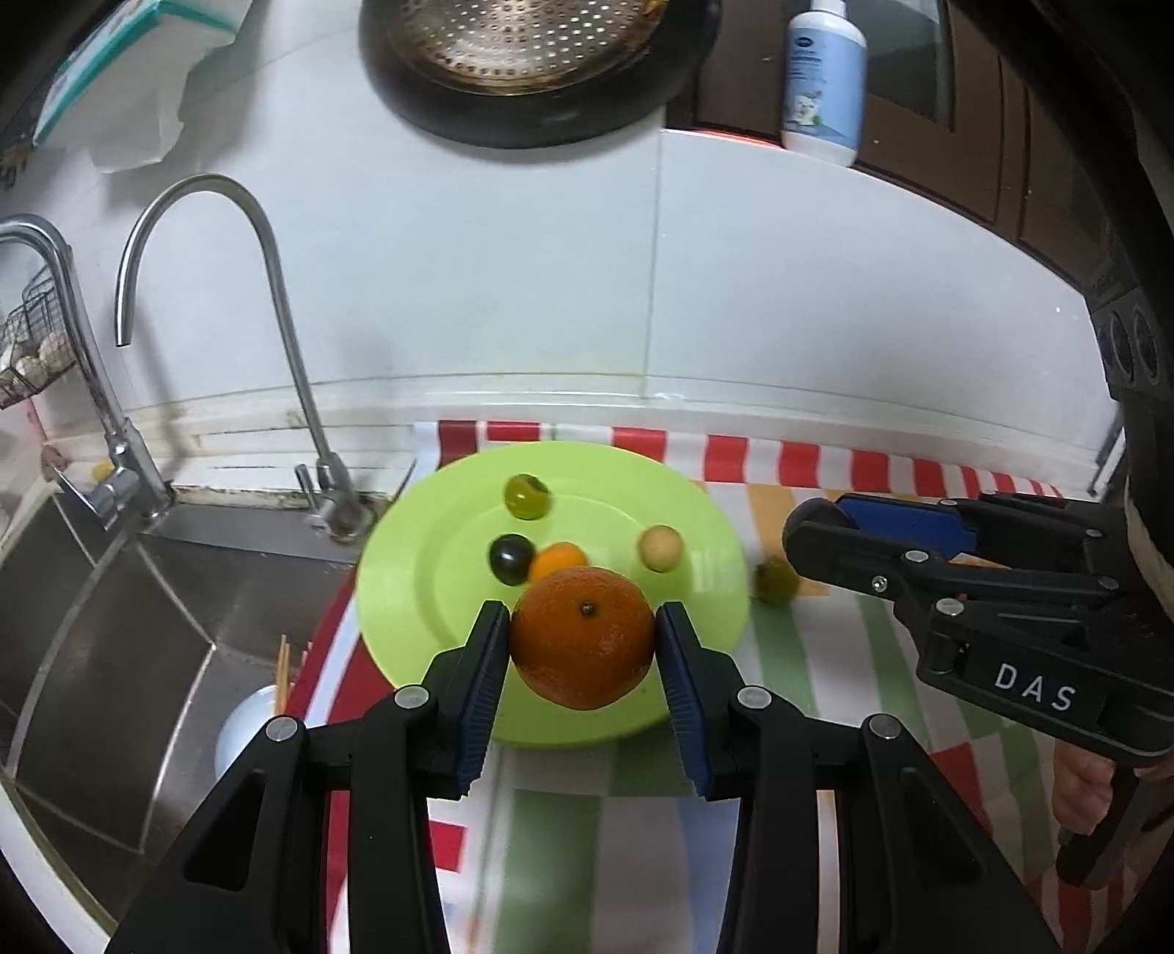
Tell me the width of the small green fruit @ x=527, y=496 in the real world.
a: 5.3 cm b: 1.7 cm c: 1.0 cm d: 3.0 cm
d
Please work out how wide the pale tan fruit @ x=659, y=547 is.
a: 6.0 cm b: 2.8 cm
b
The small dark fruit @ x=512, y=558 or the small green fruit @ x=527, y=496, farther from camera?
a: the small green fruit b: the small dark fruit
a
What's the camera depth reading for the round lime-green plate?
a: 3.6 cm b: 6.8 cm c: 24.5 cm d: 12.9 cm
c
